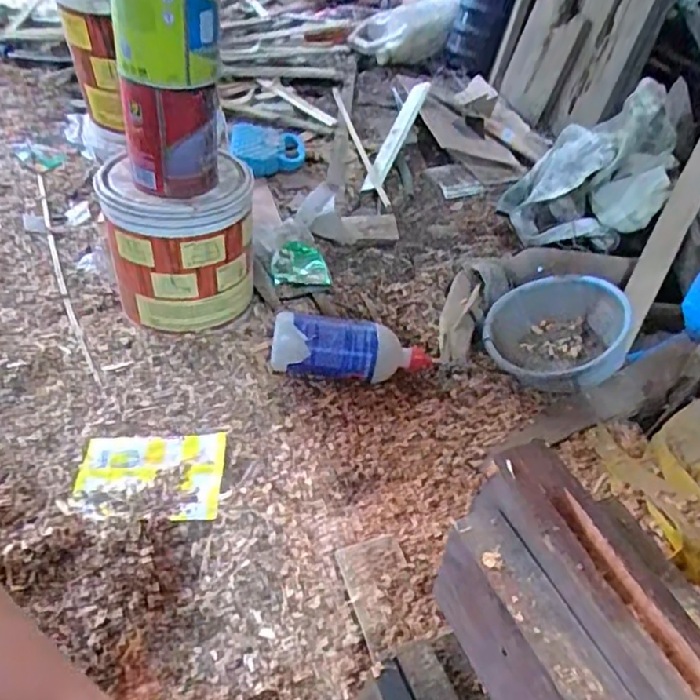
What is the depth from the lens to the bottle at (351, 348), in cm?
73.4
